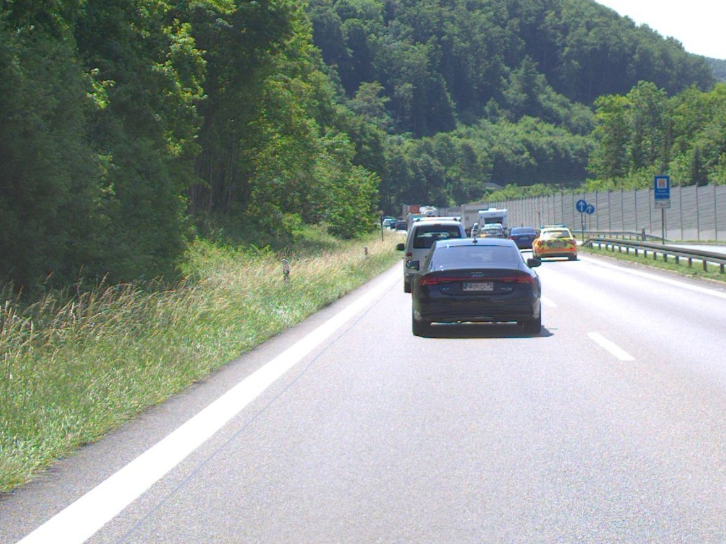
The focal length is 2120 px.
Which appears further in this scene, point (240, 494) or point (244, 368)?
point (244, 368)

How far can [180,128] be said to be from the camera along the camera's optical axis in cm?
4498

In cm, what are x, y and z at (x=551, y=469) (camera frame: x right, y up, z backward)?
(120, -125, -1342)

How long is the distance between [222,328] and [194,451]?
1036 centimetres

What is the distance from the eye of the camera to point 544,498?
12.1 m

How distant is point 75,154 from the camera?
91.1ft

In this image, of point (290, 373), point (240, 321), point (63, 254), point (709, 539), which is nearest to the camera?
point (709, 539)

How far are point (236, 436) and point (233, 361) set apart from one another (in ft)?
25.0

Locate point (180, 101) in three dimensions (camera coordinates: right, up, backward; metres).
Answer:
(-3.96, 3.68, -46.18)

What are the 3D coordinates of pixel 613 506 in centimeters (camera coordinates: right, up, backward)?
(139, -130, -1175)

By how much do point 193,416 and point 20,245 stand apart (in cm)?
1234

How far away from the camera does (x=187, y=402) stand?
18686 mm

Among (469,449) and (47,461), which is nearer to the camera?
(47,461)

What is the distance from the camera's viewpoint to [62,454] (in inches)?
538

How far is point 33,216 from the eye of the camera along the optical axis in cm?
2777

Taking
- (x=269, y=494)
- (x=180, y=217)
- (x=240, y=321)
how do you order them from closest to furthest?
1. (x=269, y=494)
2. (x=240, y=321)
3. (x=180, y=217)

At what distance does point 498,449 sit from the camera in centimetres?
1466

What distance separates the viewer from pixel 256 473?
1327 cm

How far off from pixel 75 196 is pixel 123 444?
13424 millimetres

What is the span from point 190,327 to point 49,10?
10075mm

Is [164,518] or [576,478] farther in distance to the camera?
[576,478]

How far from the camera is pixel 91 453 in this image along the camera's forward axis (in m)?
14.4

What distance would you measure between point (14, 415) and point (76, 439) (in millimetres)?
561
